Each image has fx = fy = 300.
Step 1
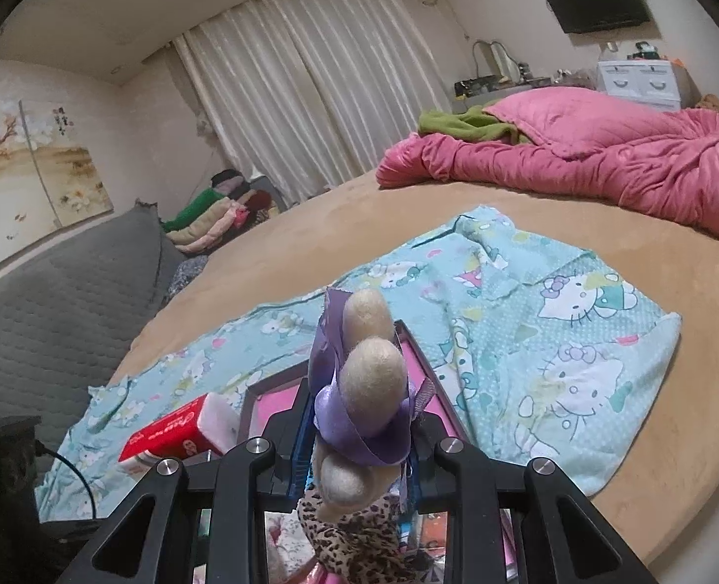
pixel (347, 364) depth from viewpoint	0.078 m
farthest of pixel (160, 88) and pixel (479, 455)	pixel (160, 88)
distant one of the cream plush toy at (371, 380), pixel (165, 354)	pixel (165, 354)
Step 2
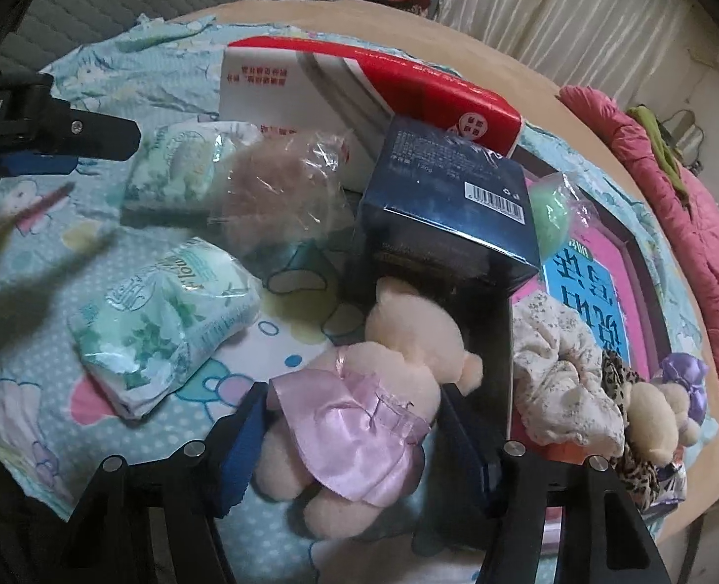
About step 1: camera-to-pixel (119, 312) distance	1.000 m
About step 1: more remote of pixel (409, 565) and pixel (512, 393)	pixel (512, 393)
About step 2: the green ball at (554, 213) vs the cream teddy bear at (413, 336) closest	the cream teddy bear
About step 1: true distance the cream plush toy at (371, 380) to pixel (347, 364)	0.009 m
